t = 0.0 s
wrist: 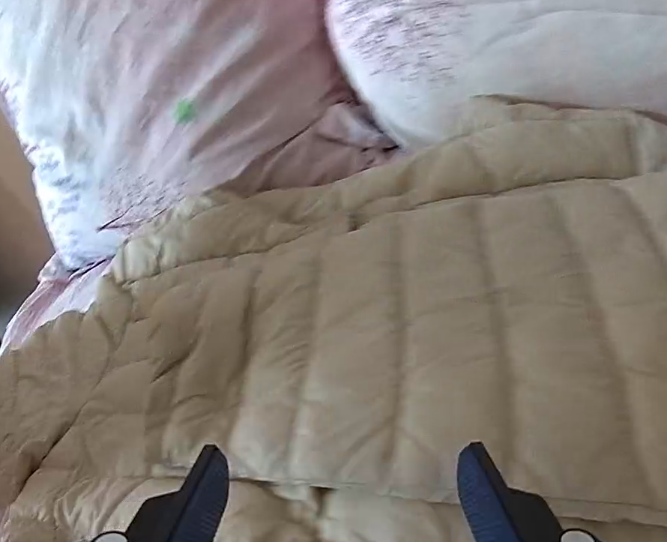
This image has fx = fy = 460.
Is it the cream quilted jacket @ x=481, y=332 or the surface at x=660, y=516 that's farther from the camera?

cream quilted jacket @ x=481, y=332

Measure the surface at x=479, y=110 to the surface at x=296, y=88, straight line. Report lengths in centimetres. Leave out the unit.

15.3

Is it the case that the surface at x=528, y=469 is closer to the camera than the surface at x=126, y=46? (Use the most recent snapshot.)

yes

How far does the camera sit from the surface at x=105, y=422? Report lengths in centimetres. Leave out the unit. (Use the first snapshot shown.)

28.7

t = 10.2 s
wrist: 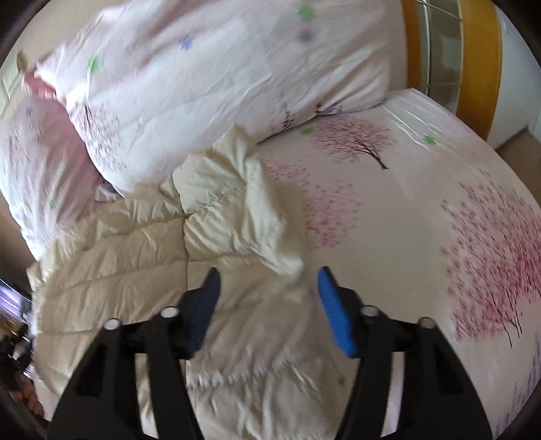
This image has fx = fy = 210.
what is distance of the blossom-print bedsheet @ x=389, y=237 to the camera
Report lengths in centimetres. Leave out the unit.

15.5

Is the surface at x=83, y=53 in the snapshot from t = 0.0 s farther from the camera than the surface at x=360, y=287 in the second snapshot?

yes

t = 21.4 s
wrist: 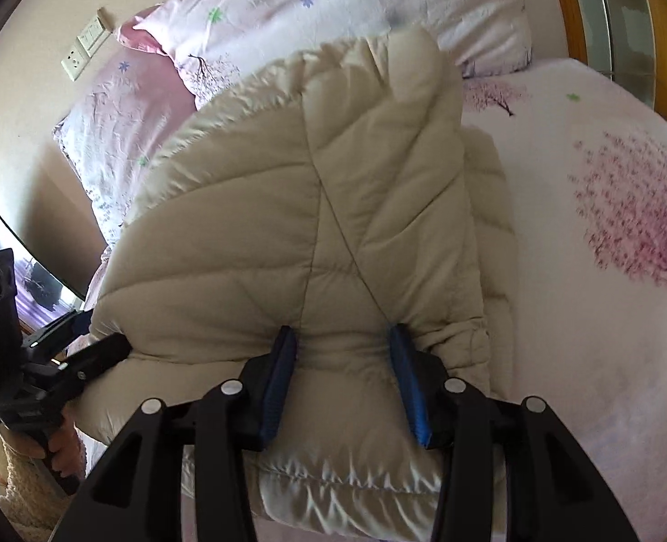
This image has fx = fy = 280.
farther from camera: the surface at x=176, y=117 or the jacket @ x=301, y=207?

surface at x=176, y=117

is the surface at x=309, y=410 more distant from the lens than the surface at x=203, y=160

no

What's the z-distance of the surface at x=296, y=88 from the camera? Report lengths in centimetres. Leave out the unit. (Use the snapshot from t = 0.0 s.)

36.5

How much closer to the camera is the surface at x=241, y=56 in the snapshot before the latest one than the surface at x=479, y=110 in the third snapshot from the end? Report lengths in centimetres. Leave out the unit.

11.8

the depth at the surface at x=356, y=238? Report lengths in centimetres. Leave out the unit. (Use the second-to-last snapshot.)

16.4

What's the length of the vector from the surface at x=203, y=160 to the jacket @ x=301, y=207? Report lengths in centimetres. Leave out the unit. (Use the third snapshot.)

6.0

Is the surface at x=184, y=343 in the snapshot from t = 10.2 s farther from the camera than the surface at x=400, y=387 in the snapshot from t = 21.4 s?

no

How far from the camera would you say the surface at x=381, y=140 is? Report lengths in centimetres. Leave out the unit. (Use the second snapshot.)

22.6

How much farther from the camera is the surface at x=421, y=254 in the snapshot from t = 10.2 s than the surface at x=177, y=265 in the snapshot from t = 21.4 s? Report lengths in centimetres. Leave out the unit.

2.2

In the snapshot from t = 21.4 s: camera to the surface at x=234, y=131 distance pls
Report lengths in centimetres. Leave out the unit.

12.1

